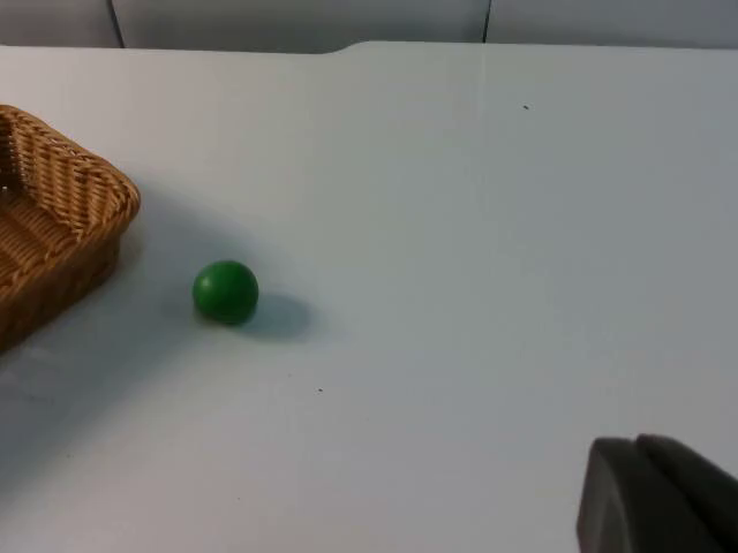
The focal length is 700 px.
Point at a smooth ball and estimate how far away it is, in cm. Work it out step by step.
Position in the image: (226, 290)
Edges: (191, 293), (258, 293)
Apparent size = 258 - 191 = 67 px
Actual size ≈ 4.5 cm
Depth = focal length · actual size / apparent size = 700 · 4.5 / 67 = 47.0 cm
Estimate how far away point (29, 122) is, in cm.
54.8
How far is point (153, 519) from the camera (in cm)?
40.1
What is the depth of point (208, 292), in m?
0.478
